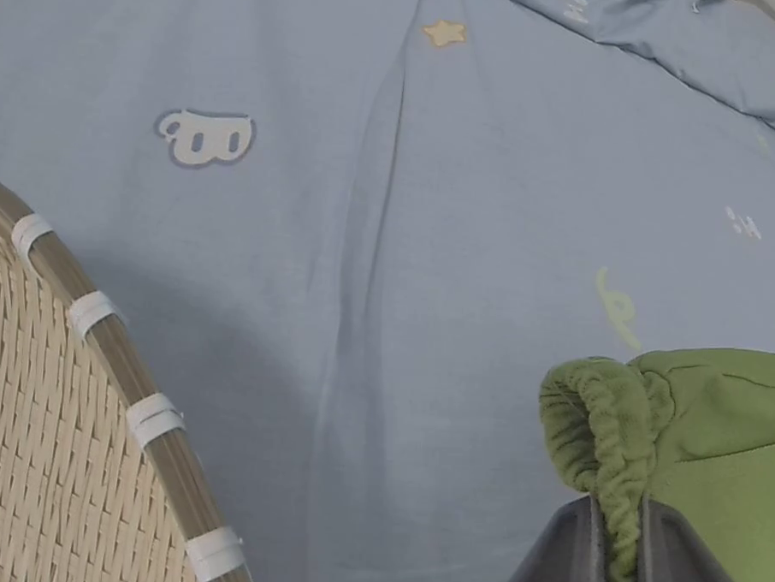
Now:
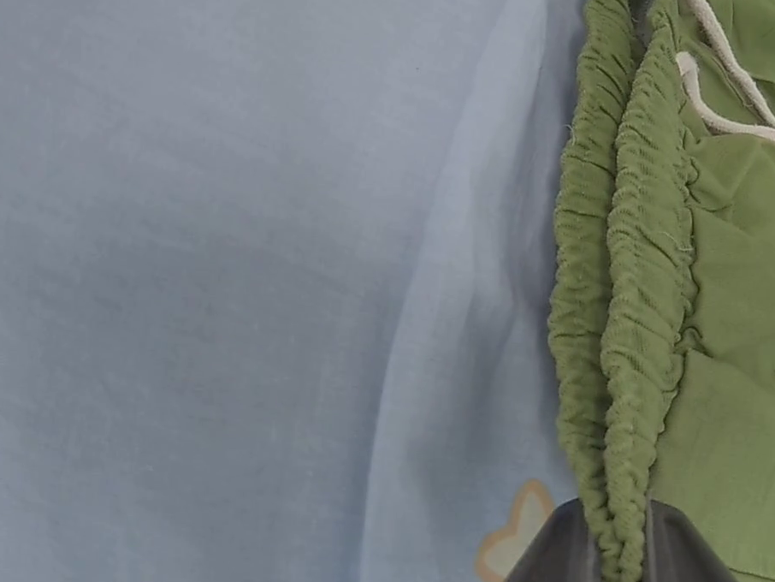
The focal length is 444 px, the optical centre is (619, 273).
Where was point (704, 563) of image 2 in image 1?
on the gripper
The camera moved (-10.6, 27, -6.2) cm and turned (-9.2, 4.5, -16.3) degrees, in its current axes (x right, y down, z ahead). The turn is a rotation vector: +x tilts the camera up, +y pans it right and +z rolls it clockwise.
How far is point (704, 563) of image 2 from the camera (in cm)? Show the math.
Match in image 1: it moves with the camera, so can't triangulate
Estimated depth ≈ 6.8 cm
